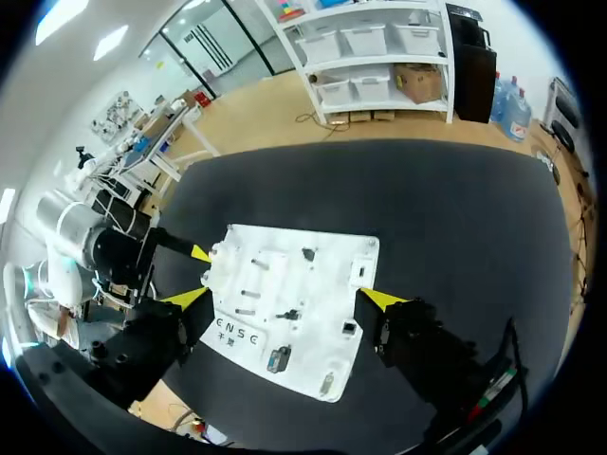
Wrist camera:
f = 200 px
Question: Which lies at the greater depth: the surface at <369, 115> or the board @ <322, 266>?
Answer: the surface at <369, 115>

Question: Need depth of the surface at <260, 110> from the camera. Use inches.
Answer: 82.5 inches

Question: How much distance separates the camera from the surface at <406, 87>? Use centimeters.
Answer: 107.2 centimeters

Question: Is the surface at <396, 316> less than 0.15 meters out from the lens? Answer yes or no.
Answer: yes

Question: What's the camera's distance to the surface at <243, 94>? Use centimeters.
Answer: 265.2 centimeters

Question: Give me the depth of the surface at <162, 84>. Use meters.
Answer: 2.451 meters

